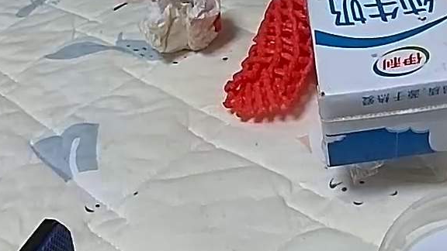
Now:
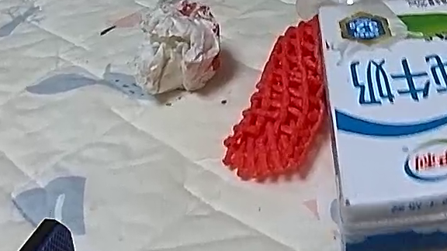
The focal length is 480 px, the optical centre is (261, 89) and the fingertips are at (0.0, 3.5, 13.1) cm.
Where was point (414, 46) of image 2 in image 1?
out of view
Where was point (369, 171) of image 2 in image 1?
[342, 74]
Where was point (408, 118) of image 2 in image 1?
[377, 33]
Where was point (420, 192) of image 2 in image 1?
[387, 85]
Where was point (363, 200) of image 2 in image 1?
[337, 93]
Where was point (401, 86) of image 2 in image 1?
[372, 11]
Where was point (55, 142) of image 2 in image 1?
[71, 97]
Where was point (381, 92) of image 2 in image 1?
[354, 16]
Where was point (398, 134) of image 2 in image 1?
[368, 45]
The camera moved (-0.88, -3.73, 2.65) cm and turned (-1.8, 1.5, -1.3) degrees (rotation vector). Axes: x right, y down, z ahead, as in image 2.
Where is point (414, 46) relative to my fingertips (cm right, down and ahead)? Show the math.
Same point in image 1: out of view, so can't triangulate
Depth ≈ 18.7 cm
Right of the camera ≈ 6.2 cm
Down from the camera ≈ -1.7 cm
From the fingertips = (right, down, depth) − fingertips = (6.2, -1.7, 18.7) − (0.0, 3.5, 13.1) = (6.2, -5.2, 5.6) cm
Between the fingers? no
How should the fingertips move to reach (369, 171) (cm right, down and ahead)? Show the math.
Same point in image 1: (342, 74)
Lens distortion: small
Corrected for the turn = (342, 74) rotated by (1.8, -1.5, 1.3) degrees = (330, 61)
Shift in y = 61 − 171 = -110 px
Pixels from centre = 61 − 89 = -28 px
Depth = (focal length × move down − pixels from centre × move ahead) ÷ shift = (480 × (-3.73) − (-28) × 2.65) ÷ (-110) = (-1790.4 − (-74.2)) ÷ (-110) = -1716.2 ÷ (-110) = 15.6 cm
Right of the camera ≈ 3.6 cm
Down from the camera ≈ 2.8 cm
From the fingertips = (right, down, depth) − fingertips = (3.6, 2.8, 15.6) − (0.0, 3.5, 13.1) = (3.6, -0.7, 2.5) cm
Between the fingers? no
